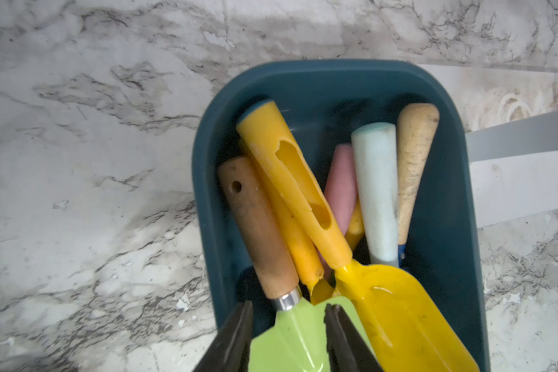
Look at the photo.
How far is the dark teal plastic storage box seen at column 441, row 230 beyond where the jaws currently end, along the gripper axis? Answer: 0.064 m
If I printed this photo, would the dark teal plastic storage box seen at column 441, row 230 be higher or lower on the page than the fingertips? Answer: Higher
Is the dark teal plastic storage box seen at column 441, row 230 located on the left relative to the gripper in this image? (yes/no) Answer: No
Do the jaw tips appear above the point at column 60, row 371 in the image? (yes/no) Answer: Yes
